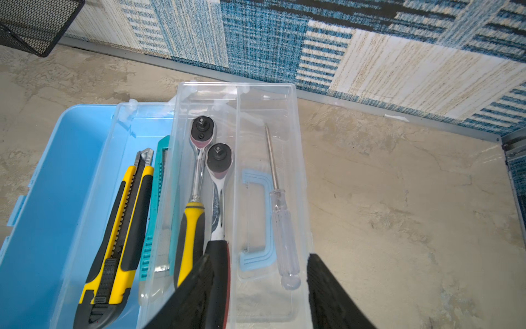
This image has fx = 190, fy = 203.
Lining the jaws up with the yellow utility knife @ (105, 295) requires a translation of 13.2 centimetres to the left and 8.0 centimetres down.
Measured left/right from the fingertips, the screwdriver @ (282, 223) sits 2.1 centimetres to the right.
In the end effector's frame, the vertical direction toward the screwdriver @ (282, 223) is down.
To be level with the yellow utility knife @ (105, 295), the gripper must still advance 3.4 centimetres.
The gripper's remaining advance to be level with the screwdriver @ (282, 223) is 5.9 centimetres.
